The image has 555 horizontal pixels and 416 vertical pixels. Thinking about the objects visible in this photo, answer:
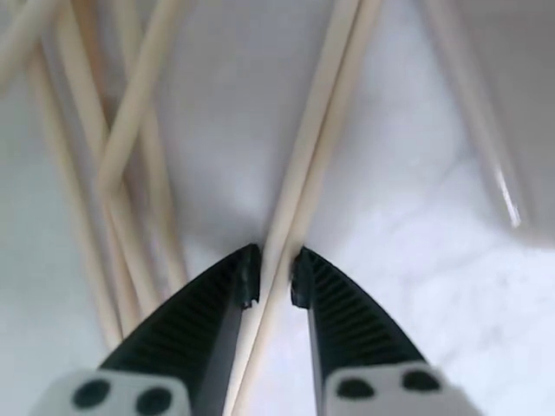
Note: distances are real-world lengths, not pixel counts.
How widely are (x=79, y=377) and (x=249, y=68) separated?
89 mm

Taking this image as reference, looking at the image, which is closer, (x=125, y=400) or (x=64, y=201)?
(x=125, y=400)

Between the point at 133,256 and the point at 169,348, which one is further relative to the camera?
the point at 133,256

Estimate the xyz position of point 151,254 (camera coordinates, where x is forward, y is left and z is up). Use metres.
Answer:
(0.144, 0.050, -0.017)

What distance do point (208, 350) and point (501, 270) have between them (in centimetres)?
10.5

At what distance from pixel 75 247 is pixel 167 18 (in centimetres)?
8.6

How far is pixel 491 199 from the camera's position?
0.127 m

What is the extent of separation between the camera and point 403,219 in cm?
13.1

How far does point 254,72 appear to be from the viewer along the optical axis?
11.6 cm

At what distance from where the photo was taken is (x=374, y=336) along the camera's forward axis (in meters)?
0.092

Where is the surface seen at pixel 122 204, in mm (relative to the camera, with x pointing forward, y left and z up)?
(132, 55, 1)

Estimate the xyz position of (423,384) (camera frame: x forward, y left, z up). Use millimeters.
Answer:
(76, -26, -34)

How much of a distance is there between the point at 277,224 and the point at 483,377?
106mm

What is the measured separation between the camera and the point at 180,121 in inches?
4.80

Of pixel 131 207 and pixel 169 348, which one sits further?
pixel 131 207

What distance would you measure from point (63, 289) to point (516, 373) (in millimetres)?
180

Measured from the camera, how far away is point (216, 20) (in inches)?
4.32

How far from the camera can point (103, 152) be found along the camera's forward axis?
0.124m

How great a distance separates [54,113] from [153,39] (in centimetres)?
4.1

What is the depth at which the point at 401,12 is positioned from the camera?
0.349 ft

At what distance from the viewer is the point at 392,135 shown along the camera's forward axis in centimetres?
12.0
